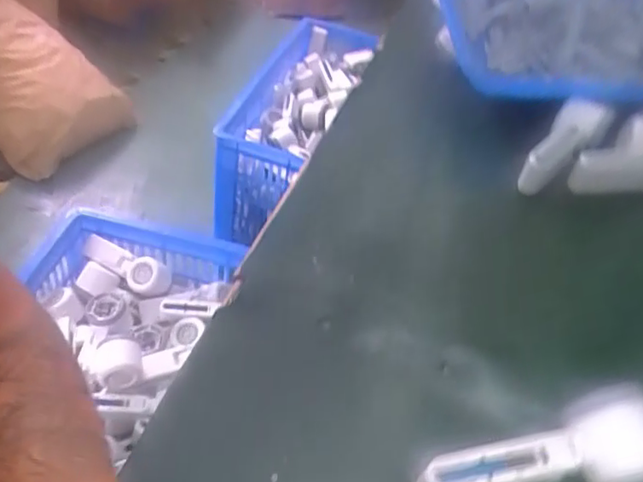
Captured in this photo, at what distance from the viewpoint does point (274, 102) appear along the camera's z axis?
48.17 inches

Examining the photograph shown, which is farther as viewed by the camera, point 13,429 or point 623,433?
point 623,433

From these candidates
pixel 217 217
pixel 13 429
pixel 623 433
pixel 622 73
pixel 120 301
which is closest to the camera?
pixel 13 429

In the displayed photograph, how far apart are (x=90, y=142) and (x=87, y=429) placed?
116.6cm

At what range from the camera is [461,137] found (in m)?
0.659

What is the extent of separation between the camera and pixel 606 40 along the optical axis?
27.89 inches

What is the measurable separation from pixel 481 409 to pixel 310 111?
848mm

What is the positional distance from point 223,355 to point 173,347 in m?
0.381

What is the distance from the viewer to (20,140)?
4.374 ft

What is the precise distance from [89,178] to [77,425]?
115.8 centimetres

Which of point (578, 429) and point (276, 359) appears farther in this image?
point (276, 359)

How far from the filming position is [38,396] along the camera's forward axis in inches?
11.76

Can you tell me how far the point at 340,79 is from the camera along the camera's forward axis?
49.61 inches

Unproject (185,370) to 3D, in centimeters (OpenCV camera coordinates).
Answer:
(-10.5, 10.1, 44.9)

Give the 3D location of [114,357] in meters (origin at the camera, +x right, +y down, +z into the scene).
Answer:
(-0.260, 0.146, 0.728)

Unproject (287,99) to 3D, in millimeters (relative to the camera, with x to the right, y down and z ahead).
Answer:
(-68, -286, 1176)

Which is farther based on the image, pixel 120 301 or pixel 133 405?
pixel 120 301

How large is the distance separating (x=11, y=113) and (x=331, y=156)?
1.003m

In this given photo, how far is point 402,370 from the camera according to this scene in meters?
0.455

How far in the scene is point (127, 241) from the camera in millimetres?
908

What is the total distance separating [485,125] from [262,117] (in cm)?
60.1

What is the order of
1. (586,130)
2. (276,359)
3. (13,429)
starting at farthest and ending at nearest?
(586,130) → (276,359) → (13,429)

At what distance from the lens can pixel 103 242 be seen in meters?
0.904
